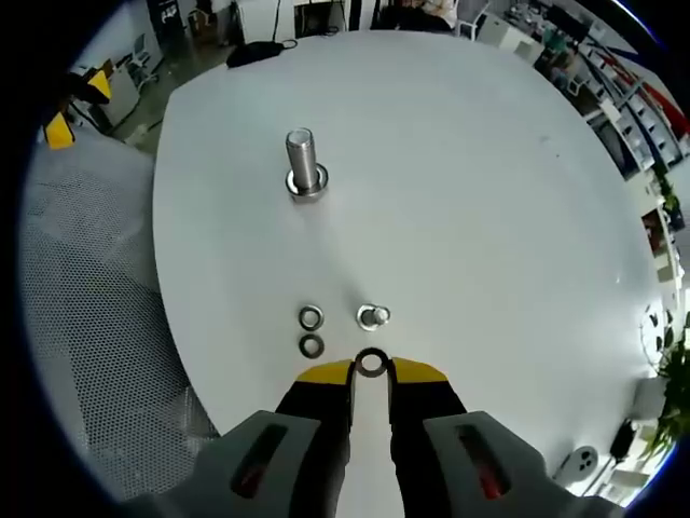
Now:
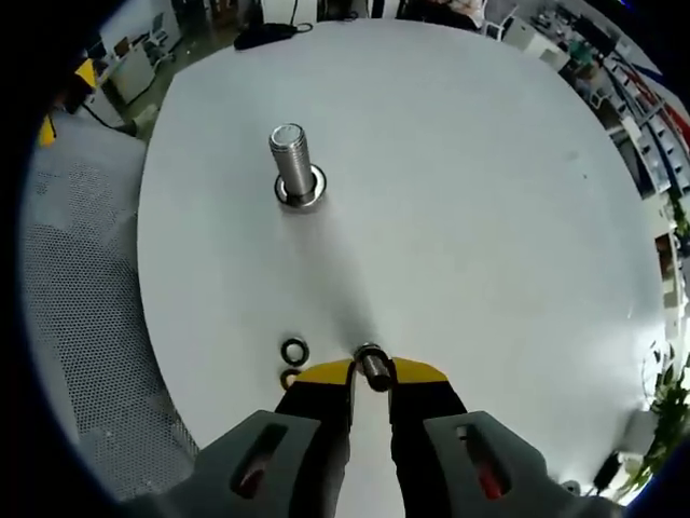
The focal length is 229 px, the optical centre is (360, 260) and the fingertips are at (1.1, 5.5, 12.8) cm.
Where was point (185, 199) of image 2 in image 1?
[200, 197]
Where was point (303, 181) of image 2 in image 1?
[310, 176]
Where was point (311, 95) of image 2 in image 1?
[305, 104]
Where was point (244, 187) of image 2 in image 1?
[255, 184]
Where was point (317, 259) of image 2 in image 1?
[324, 240]
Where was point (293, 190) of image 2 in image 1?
[301, 183]
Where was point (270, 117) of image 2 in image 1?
[273, 123]
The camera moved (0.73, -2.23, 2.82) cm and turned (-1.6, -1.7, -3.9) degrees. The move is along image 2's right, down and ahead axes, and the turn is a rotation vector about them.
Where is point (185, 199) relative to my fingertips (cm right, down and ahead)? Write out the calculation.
In image 1: (200, 197)
Lens distortion: too large to triangulate
Estimated depth ~ 15.6 cm
Right of the camera ~ -15.7 cm
Down from the camera ~ -5.5 cm
From the fingertips = (right, down, depth) - fingertips = (-15.7, -5.5, 15.6) - (1.1, 5.5, 12.8) = (-16.8, -11.0, 2.8) cm
Between the fingers? no
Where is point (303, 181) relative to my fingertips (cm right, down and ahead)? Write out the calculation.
In image 1: (310, 176)
Lens distortion: small
With the camera's turn undone = (310, 176) rotated by (1.6, 1.7, 3.9) degrees = (323, 166)
Shift in x = 323 - 303 = 20 px
Pixels from centre = 323 - 360 = -37 px
Depth = (focal length * move right - pixels from centre * move ahead) / shift = (229 * 0.73 - (-37) * 2.82) / 20 = (167.17 - (-104.34)) / 20 = 271.51 / 20 = 13.6 cm
Right of the camera ~ -3.6 cm
Down from the camera ~ -5.0 cm
From the fingertips = (right, down, depth) - fingertips = (-3.6, -5.0, 13.6) - (1.1, 5.5, 12.8) = (-4.7, -10.5, 0.8) cm
Between the fingers? no
